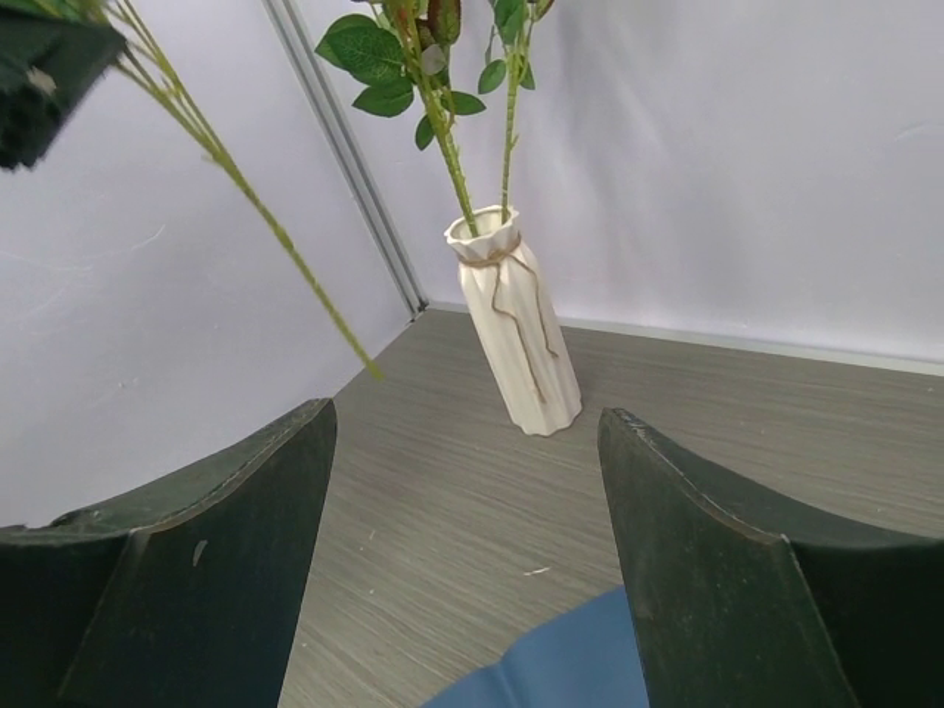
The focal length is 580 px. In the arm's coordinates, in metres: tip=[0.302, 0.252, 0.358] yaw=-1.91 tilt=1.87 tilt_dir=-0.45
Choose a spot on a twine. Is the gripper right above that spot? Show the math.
Twine: at (493, 261)
Spot straight below the gripper: below the picture
Offset right in the picture ≈ -0.016 m
Offset up in the picture ≈ 0.359 m
Picture right, in the arm's axes = (cos(yaw), sin(yaw)) = (cos(-1.91), sin(-1.91)) = (-0.333, -0.943)
Picture up, in the arm's axes = (-sin(yaw), cos(yaw)) = (0.943, -0.333)
Move = offset right · picture right + offset up · picture up = -0.016 · (-0.333, -0.943) + 0.359 · (0.943, -0.333) = (0.344, -0.104) m
New position = tip + move = (0.302, 0.252) + (0.344, -0.104) = (0.646, 0.148) m
Distance to move = √(0.344² + (-0.104)²) = 0.359 m
Lined up (within 0.02 m)? 0.359 ≥ 0.02, so no
